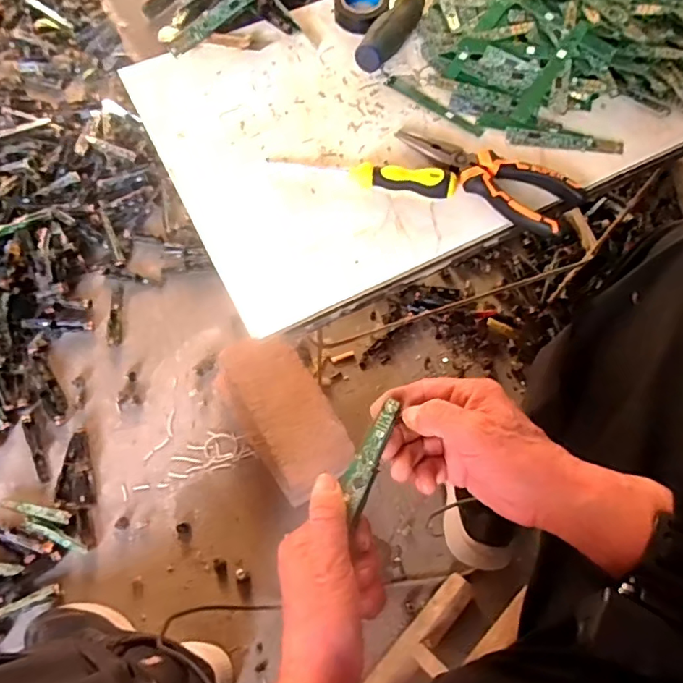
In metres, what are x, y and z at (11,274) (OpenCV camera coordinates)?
(-0.497, -0.101, 0.828)

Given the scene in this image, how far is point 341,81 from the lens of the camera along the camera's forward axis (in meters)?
0.488

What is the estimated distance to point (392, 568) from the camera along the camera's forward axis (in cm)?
73.7

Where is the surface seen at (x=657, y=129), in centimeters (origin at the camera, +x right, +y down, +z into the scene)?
(27.2, -18.3, 47.3)

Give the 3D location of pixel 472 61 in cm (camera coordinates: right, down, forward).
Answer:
(11.5, -24.5, 48.2)

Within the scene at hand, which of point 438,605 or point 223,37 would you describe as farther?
point 438,605

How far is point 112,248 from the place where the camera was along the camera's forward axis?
0.895m

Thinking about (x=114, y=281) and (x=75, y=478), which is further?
(x=114, y=281)

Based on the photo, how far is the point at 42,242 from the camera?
851mm

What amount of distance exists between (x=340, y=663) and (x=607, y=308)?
0.311 metres

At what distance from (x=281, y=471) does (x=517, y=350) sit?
16.13 inches

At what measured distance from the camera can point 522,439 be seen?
0.334 m

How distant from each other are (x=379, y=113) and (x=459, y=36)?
101mm

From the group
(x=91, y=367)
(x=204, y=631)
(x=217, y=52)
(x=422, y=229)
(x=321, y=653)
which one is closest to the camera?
(x=321, y=653)

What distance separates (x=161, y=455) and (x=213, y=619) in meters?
0.231

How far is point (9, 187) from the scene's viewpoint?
2.863 ft

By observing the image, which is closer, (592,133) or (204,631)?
(592,133)

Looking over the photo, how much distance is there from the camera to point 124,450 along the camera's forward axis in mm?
788

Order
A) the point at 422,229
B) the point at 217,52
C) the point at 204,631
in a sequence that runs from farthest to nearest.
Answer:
1. the point at 204,631
2. the point at 217,52
3. the point at 422,229

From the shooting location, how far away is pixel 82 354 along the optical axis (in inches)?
33.35

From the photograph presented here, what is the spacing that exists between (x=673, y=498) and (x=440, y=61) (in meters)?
0.396

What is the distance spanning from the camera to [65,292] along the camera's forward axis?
852 mm

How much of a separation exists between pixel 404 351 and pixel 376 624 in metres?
0.389
